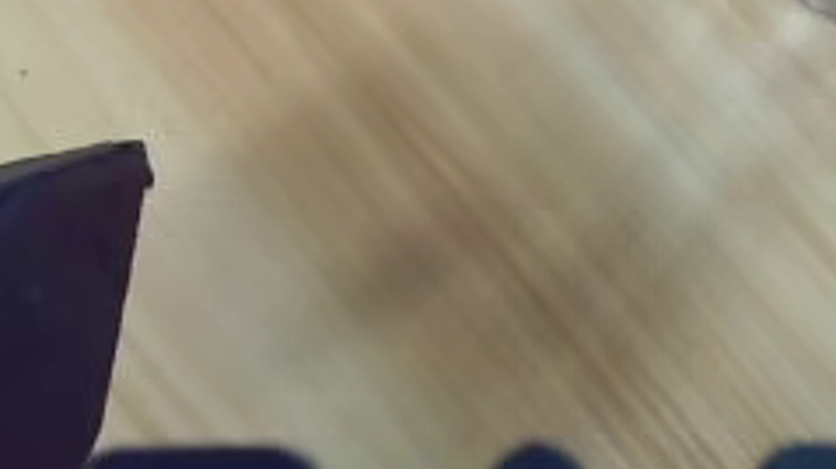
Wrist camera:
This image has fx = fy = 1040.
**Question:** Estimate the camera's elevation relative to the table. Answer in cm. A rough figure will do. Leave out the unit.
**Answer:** 24

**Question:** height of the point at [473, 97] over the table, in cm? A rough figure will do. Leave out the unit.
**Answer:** 0

